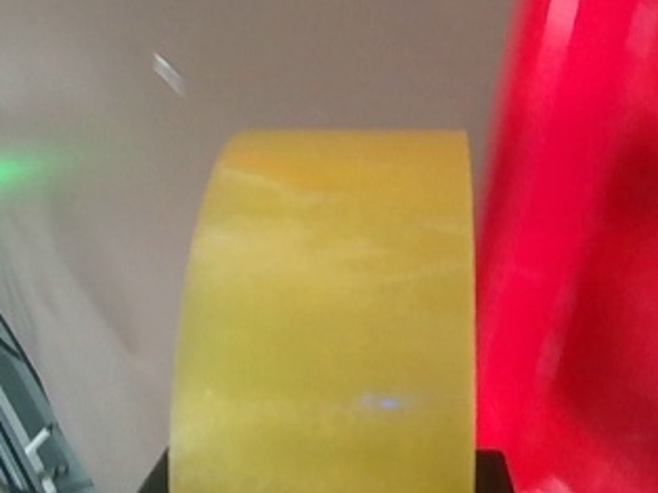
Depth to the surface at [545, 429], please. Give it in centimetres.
30.4 cm

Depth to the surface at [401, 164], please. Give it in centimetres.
15.3 cm

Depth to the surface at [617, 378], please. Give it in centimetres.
26.6 cm

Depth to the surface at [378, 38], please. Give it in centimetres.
32.0 cm

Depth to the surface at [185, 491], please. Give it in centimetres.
13.7 cm

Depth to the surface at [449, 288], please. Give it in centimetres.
13.4 cm

